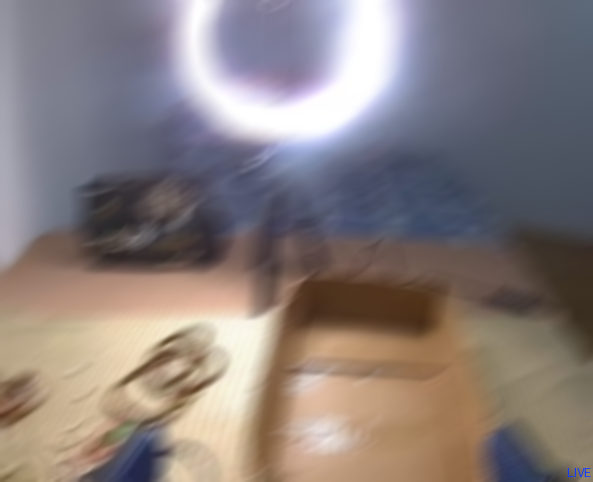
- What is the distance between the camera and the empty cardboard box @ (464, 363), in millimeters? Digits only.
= 311
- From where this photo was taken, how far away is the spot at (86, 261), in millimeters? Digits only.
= 621
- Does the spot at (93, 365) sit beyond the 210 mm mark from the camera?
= Yes.
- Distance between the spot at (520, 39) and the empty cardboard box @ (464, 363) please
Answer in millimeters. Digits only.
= 1709
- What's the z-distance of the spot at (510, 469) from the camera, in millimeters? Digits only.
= 75
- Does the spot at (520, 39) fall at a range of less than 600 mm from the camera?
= No.
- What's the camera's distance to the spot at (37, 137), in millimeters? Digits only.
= 679
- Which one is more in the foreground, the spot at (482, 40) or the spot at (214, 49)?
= spot at (214, 49)
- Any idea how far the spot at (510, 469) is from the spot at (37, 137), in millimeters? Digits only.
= 916
